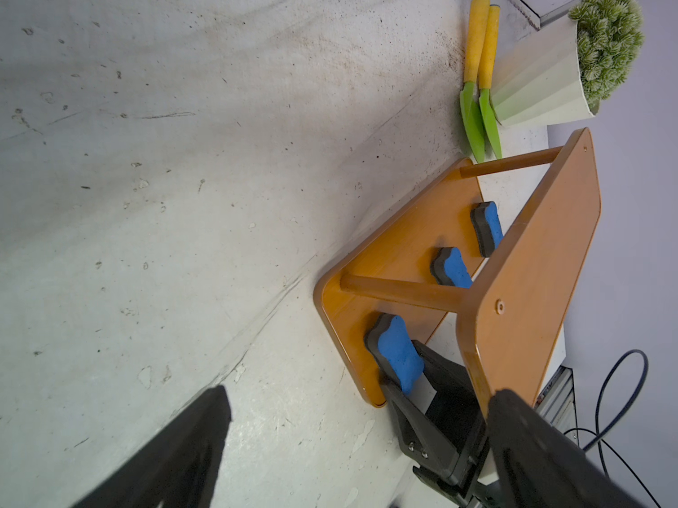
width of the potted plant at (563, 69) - 12.0 centimeters
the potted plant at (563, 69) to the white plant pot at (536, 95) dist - 4.2 centimeters
